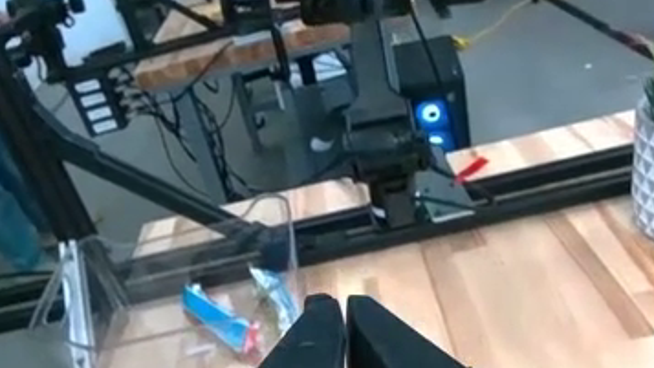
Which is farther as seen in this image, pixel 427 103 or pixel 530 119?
pixel 530 119

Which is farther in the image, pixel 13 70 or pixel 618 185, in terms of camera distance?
pixel 618 185

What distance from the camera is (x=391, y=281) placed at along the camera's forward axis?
0.644 m

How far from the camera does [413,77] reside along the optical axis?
210.1cm

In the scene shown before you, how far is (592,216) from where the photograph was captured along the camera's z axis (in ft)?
2.178

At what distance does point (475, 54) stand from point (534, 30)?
42.7cm

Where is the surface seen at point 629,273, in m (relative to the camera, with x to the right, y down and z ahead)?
(0.288, 0.086, 0.577)

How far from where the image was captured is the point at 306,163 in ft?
7.815

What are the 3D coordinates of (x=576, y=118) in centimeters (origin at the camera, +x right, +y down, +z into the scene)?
(105.2, -27.5, 260.3)

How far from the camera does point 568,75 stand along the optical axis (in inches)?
117.45

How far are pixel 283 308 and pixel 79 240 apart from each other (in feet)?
0.839

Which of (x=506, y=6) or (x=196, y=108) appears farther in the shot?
(x=506, y=6)

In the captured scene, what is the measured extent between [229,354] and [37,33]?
4.788ft

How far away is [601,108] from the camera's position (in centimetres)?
261.6

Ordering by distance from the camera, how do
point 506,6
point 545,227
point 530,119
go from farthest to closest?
1. point 506,6
2. point 530,119
3. point 545,227

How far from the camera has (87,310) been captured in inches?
25.09

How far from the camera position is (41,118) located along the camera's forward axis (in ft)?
1.941

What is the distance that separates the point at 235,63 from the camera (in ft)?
5.387

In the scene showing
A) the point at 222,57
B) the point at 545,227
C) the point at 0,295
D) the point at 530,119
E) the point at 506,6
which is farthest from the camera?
the point at 506,6

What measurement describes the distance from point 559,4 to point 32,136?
3925mm

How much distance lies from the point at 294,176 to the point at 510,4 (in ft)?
8.201

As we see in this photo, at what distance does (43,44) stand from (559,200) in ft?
5.013

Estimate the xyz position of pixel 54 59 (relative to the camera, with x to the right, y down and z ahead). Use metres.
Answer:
(-0.789, -0.358, 1.707)
